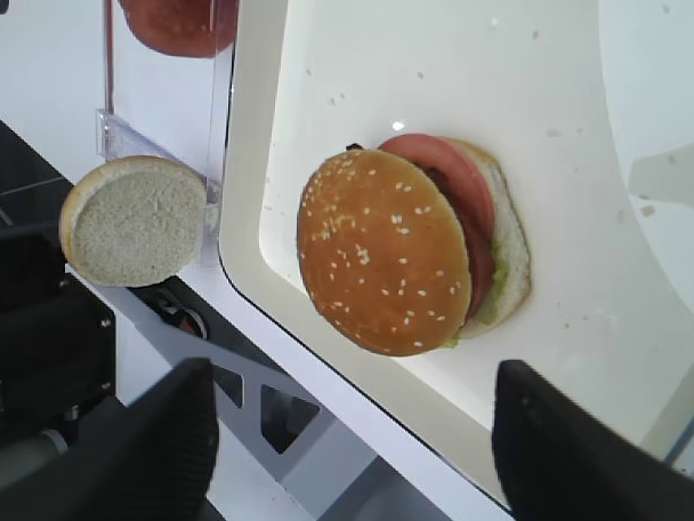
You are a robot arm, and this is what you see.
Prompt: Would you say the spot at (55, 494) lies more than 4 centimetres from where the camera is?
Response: yes

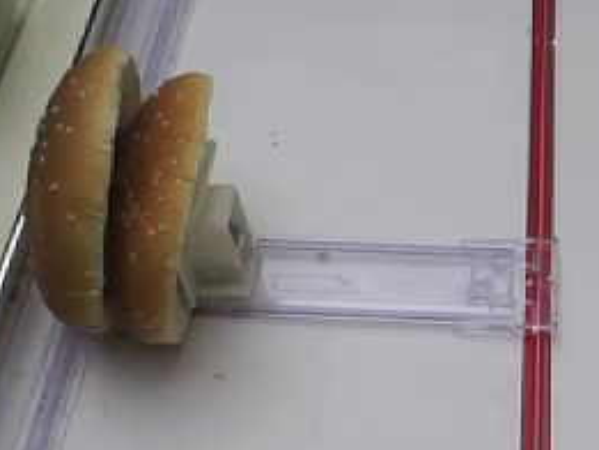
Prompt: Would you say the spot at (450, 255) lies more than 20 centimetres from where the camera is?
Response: yes

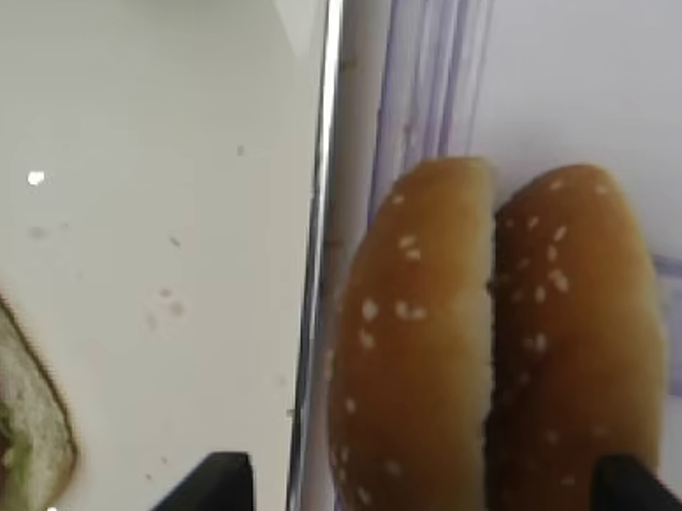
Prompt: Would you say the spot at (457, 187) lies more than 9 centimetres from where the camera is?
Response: yes

